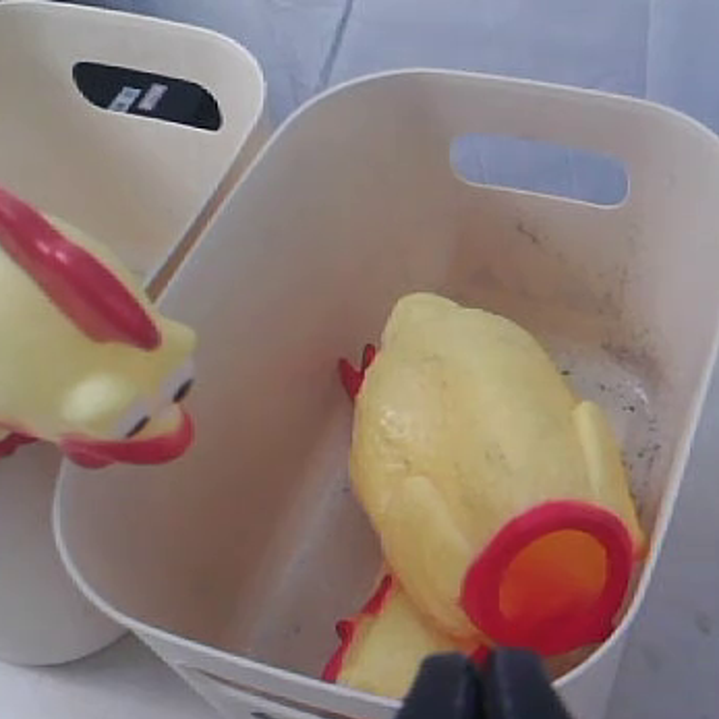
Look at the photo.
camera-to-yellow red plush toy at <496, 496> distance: 286 mm
